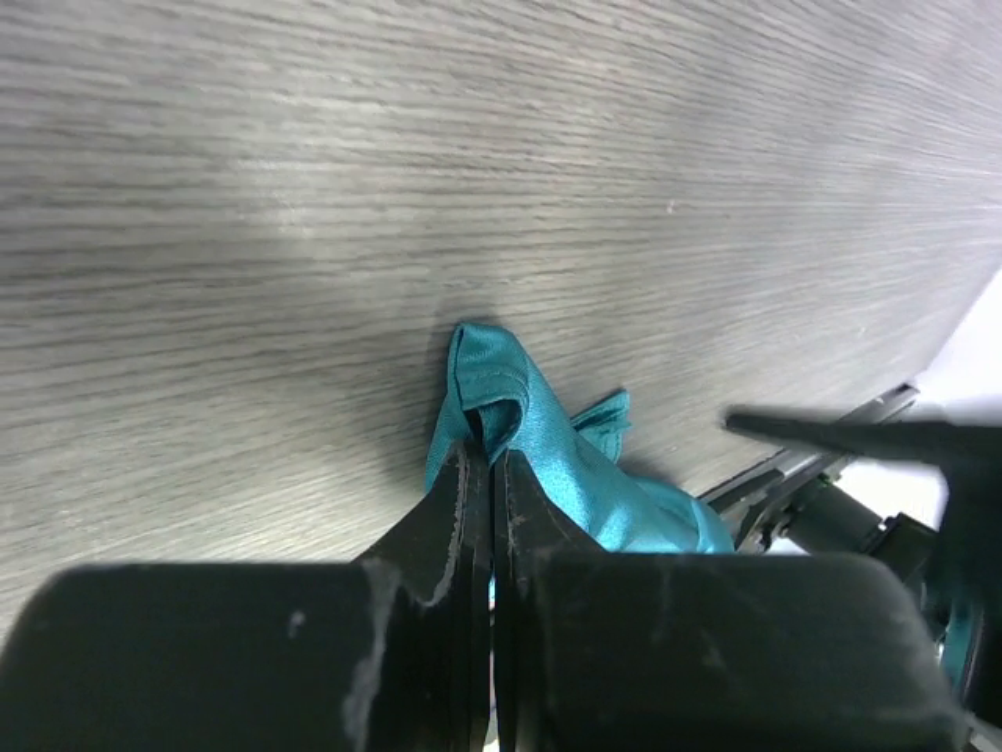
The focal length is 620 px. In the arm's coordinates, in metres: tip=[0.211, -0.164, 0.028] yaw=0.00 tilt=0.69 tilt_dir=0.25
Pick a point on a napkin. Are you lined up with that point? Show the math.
Napkin: at (556, 461)
Going straight down, the gripper lands at: (442, 410)
Error right in the image ≈ 0.022 m
Error up in the image ≈ -0.016 m
Image right, in the arm's axes = (cos(yaw), sin(yaw)) = (cos(0.00), sin(0.00)) = (1.000, 0.000)
Image up, in the arm's axes = (-sin(yaw), cos(yaw)) = (0.000, 1.000)
Move = error right * image right + error up * image up = 0.022 * (1.000, 0.000) + (-0.016) * (0.000, 1.000) = (0.022, -0.016) m
Goal = tip + move = (0.211, -0.164) + (0.022, -0.016) = (0.233, -0.180) m
Distance to move = sqrt(0.022^2 + (-0.016)^2) = 0.027 m
Lined up (within 0.02 m)? 0.027 >= 0.02, so no
